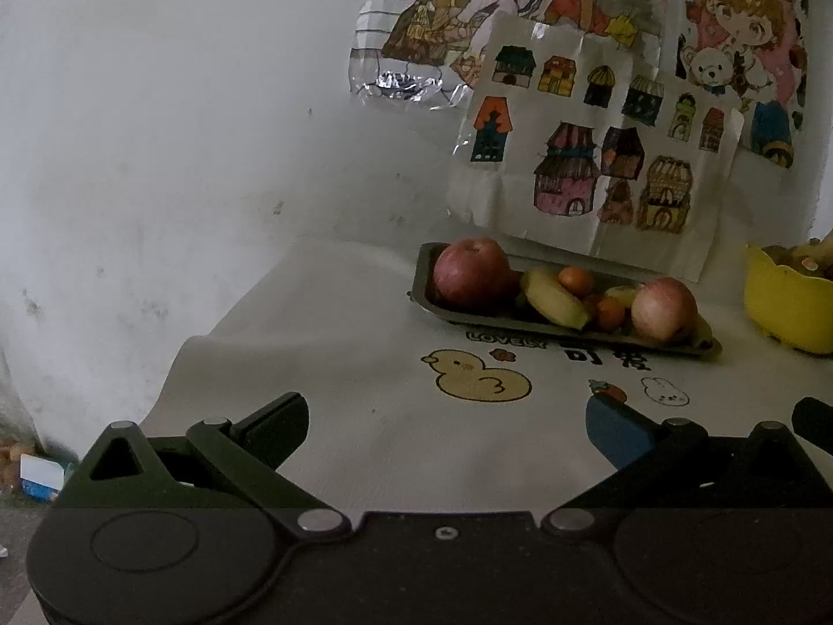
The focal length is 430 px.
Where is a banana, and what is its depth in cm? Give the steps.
Position in the image: (545, 294)
Edge pixels: (540, 313), (564, 289)
Apparent size = √((564 − 540)² + (313 − 289)²) = 34 px
Physical size ≈ 2.9 cm
Distance = focal length × physical size ÷ apparent size = 430 × 2.9 ÷ 34 = 36.7 cm
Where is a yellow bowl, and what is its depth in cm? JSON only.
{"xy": [807, 313], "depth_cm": 38.4}
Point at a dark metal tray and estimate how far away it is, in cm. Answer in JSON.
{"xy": [424, 294], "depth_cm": 35.8}
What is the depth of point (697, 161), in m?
0.490
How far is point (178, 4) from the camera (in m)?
0.391
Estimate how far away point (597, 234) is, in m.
0.508
